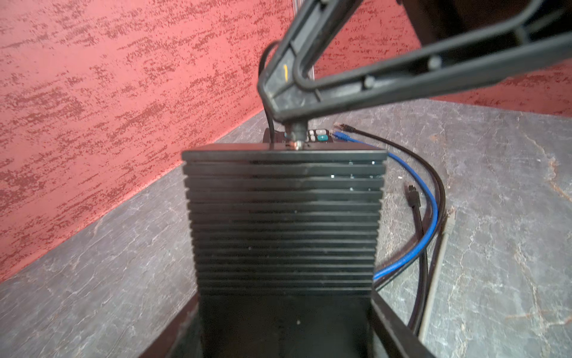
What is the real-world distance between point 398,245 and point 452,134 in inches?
10.48

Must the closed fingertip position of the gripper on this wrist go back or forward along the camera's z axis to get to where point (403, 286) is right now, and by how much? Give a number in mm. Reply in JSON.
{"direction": "forward", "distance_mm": 132}

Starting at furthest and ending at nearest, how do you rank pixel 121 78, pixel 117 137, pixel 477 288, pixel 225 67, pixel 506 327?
pixel 225 67 > pixel 117 137 > pixel 121 78 > pixel 477 288 > pixel 506 327

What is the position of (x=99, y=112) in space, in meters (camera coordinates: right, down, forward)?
(-0.355, -0.116, 0.387)

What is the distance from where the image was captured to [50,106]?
0.341 m

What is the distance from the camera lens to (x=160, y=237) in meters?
0.351

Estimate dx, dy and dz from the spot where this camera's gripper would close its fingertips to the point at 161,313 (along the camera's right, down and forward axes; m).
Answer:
(-0.157, 0.113, 0.165)

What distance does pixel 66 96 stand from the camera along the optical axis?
349 mm

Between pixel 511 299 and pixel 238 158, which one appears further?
pixel 511 299

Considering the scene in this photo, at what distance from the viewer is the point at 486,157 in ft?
1.074

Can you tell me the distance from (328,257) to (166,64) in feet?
1.713

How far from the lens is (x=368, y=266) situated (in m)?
0.069

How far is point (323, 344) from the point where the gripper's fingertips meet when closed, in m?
0.026

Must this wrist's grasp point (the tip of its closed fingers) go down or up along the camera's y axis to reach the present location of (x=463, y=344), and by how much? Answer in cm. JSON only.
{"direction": "down", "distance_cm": 9.2}

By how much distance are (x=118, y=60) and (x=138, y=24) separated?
0.076 m

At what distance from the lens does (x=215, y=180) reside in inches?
2.53

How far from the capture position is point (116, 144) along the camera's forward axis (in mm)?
423

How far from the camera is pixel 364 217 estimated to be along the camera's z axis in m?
0.065

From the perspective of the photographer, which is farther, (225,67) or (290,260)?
(225,67)

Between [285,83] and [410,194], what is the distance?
0.304 meters

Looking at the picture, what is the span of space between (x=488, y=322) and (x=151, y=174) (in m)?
0.615

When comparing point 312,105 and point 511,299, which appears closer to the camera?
point 312,105

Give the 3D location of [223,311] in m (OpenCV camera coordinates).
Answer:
(-0.022, 0.046, 0.074)

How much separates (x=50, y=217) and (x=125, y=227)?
0.499ft

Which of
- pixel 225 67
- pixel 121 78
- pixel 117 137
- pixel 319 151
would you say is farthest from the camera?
pixel 225 67

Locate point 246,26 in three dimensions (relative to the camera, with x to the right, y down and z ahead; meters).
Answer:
(-0.098, -0.375, 0.535)

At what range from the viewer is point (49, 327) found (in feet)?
0.908
